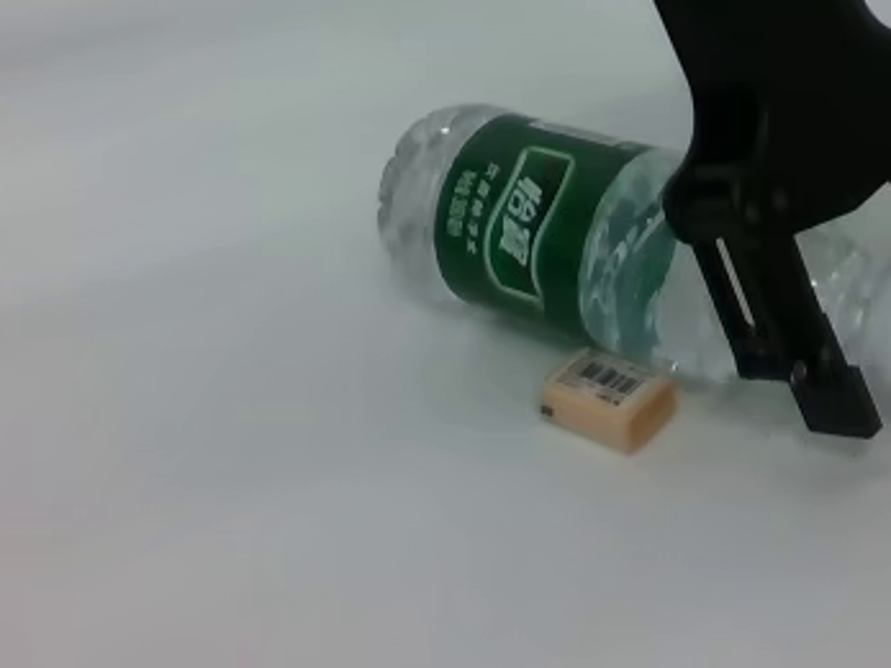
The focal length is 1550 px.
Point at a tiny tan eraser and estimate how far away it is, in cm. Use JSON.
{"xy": [612, 402], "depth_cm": 41.3}
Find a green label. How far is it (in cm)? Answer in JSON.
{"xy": [527, 183], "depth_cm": 43.5}
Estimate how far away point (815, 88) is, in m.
0.35
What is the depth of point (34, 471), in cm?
44.5
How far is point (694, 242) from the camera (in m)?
0.36
